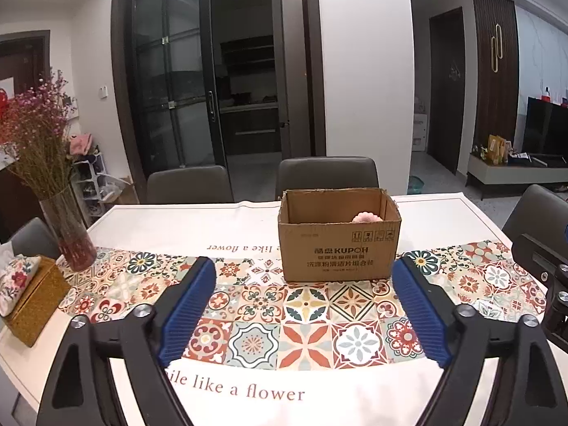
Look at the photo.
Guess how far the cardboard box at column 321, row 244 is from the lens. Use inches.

About 18.0 inches

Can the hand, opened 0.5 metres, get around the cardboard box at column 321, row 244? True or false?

True

